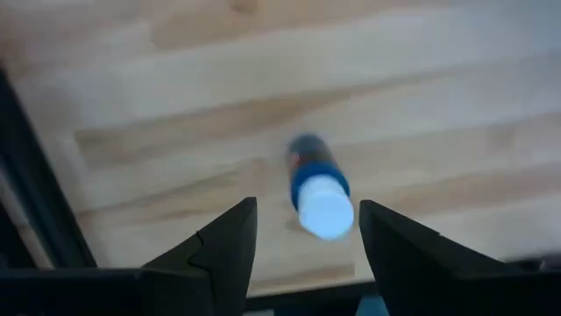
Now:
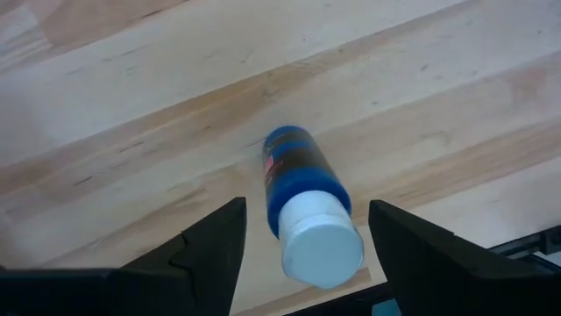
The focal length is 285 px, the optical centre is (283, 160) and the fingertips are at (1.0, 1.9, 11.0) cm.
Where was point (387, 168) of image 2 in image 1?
[380, 183]
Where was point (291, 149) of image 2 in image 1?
[311, 150]
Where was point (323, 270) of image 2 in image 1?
[323, 225]
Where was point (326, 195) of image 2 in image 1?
[333, 181]
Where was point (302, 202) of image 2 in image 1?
[316, 182]
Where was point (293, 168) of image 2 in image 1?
[311, 161]
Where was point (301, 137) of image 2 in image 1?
[318, 144]
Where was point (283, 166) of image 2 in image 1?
[303, 160]
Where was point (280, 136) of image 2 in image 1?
[302, 141]
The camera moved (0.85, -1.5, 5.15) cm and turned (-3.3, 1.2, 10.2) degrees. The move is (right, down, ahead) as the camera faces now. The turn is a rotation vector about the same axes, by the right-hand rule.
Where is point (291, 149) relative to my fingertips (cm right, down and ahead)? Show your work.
Same point in image 1: (311, 150)
Lens distortion: small
Corrected for the turn = (311, 150) rotated by (3.3, -1.2, -10.2) degrees = (301, 129)
Parallax in y = 129 - 149 = -20 px
Pixels from centre = 129 - 160 = -31 px
Depth = (focal length · move down - pixels from centre · move ahead) / parallax = (285 · (-1.5) - (-31) · 5.15) / (-20) = (-427.5 - (-159.65)) / (-20) = -267.85 / (-20) = 13.4 cm
Right of the camera = (x - centre x) · depth / focal length = (291 - 283) · 13.4 / 285 = 0.4 cm
Down from the camera = (y - centre y) · depth / focal length = (149 - 160) · 13.4 / 285 = -0.5 cm
From the fingertips = (right, down, depth) - fingertips = (0.4, -0.5, 13.4) - (1.0, 1.9, 11.0) = (-0.6, -2.4, 2.4) cm
Between the fingers? no
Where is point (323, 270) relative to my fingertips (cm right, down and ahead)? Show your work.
Same point in image 1: (323, 225)
Lens distortion: small
Corrected for the turn = (323, 225) rotated by (3.3, -1.2, -10.2) degrees = (326, 200)
Parallax in y = 200 - 270 = -70 px
Pixels from centre = 200 - 160 = 40 px
Depth = (focal length · move down - pixels from centre · move ahead) / parallax = (285 · (-1.5) - 40 · 5.15) / (-70) = (-427.5 - 206) / (-70) = -633.5 / (-70) = 9.1 cm
Right of the camera = (x - centre x) · depth / focal length = (323 - 283) · 9.1 / 285 = 1.3 cm
Down from the camera = (y - centre y) · depth / focal length = (270 - 160) · 9.1 / 285 = 3.5 cm
From the fingertips = (right, down, depth) - fingertips = (1.3, 3.5, 9.1) - (1.0, 1.9, 11.0) = (0.3, 1.6, -1.9) cm
Between the fingers? yes
